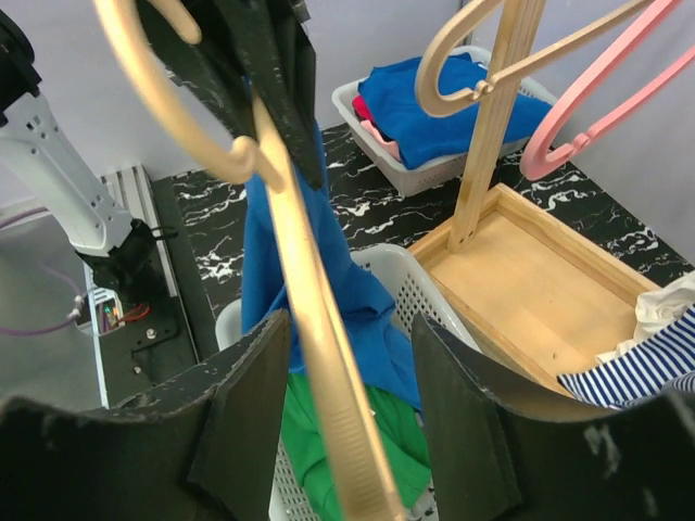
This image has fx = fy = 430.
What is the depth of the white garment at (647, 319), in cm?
49.1
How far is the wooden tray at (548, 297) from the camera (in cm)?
59.6
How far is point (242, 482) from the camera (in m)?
0.088
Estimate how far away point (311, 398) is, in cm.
44.9
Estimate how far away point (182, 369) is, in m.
0.583
